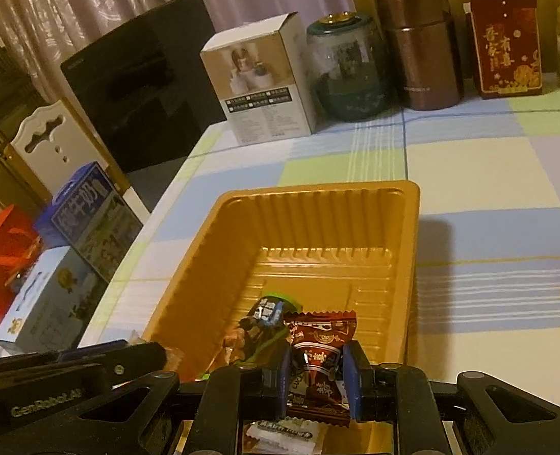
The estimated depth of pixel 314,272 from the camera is 37.8 cm.
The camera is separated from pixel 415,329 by 28.9 cm.
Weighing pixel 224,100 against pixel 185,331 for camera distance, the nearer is pixel 185,331.
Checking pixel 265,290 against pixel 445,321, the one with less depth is pixel 445,321.
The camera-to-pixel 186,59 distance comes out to 81.0 cm.
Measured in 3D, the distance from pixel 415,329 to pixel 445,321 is 2.6 cm.
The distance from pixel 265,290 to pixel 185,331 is 9.5 cm.
